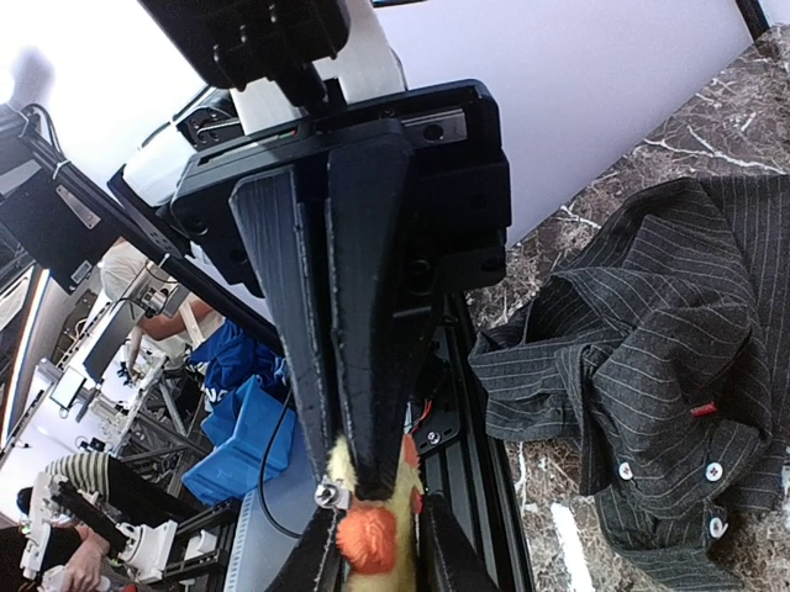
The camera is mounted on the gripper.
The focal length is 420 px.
Find: distance between gripper tips and the garment at x=646, y=354.
17.6 centimetres
Find: distance between gripper tips and the plush toy at x=377, y=529.
2.5 centimetres
